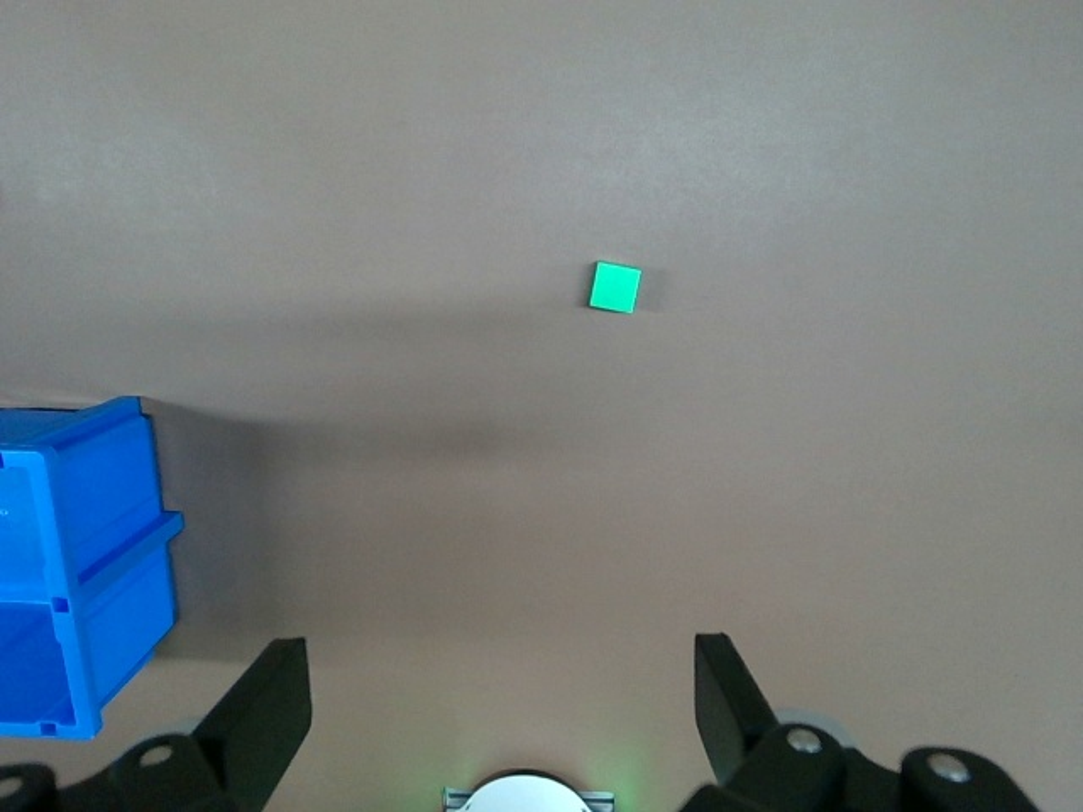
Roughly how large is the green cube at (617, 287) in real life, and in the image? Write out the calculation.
True size ≈ 3.9 cm
Edge pixels: (591, 283), (639, 292)
Apparent size = √((639 − 591)² + (292 − 283)²) = 49 px
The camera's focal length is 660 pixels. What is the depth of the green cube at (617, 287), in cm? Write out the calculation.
Depth = focal length × true size ÷ apparent size = 660 × 3.9 ÷ 49 = 52.5 cm
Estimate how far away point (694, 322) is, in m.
0.555
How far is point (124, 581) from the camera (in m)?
0.567
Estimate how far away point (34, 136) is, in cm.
54.6
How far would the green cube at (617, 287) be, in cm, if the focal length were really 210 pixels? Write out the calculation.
Depth = focal length × true size ÷ apparent size = 210 × 3.9 ÷ 49 = 16.7 cm
